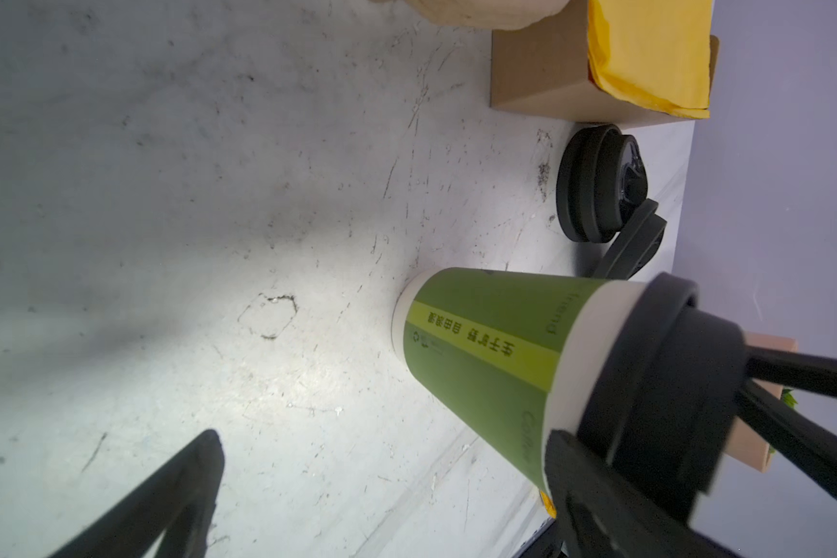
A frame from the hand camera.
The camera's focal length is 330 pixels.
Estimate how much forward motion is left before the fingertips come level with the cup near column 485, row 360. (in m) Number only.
0.032
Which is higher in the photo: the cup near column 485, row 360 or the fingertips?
the cup near column 485, row 360
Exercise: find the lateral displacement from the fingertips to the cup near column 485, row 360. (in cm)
3.7 right
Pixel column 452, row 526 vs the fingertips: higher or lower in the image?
lower
